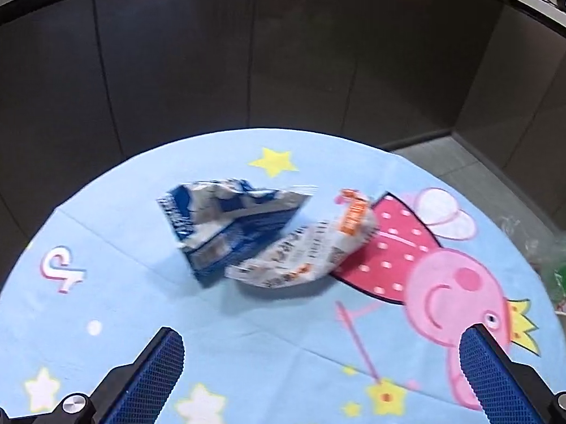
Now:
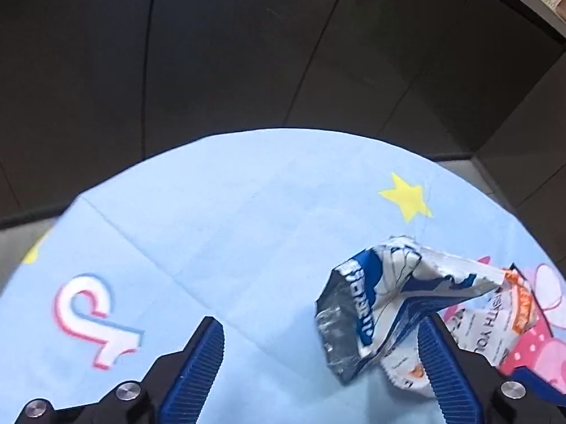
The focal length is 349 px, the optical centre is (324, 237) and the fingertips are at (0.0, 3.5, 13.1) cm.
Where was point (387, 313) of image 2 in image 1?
[209, 226]
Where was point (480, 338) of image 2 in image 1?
[314, 243]
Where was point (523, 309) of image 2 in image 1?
[353, 214]
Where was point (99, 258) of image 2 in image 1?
[65, 237]
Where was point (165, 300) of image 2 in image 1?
[99, 251]
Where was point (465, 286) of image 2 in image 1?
[269, 200]
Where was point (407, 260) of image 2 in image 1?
[205, 187]
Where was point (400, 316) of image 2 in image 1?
[229, 231]
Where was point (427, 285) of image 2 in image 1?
[234, 203]
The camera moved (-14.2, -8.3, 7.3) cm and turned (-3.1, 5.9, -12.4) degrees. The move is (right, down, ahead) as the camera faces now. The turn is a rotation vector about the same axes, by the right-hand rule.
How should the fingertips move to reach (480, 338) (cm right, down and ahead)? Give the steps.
In image 1: (314, 243)
Lens distortion: too large to triangulate
Depth ≈ 21.1 cm
Right of the camera ≈ 10.6 cm
Down from the camera ≈ 6.8 cm
Offset = (right, down, depth) - fingertips = (10.6, 6.8, 21.1) - (0.0, 3.5, 13.1) = (10.6, 3.3, 8.0) cm
Between the fingers? no
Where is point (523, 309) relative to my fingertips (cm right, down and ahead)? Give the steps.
In image 1: (353, 214)
Lens distortion: too large to triangulate
Depth ≈ 21.7 cm
Right of the camera ≈ 14.3 cm
Down from the camera ≈ 5.2 cm
Offset = (right, down, depth) - fingertips = (14.3, 5.2, 21.7) - (0.0, 3.5, 13.1) = (14.3, 1.7, 8.6) cm
Between the fingers? no
